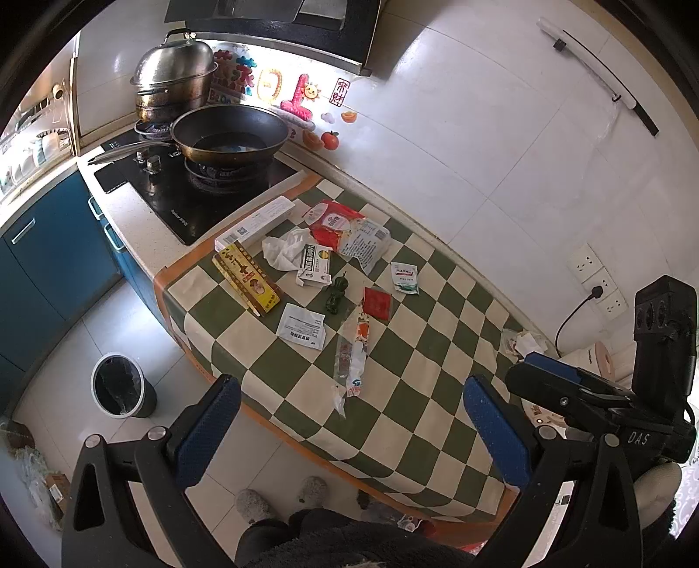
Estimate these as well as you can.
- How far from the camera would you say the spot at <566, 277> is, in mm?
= 529
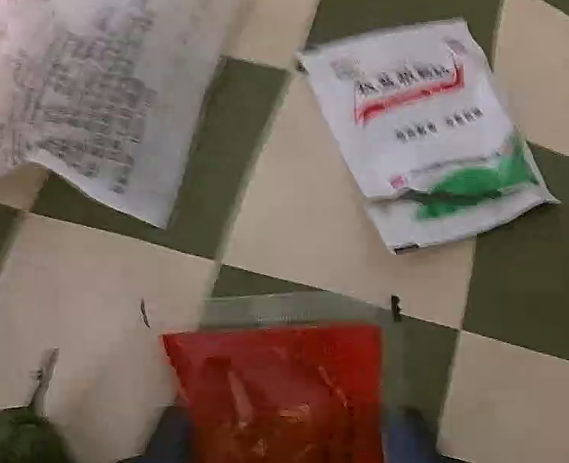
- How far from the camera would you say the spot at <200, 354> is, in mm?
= 120
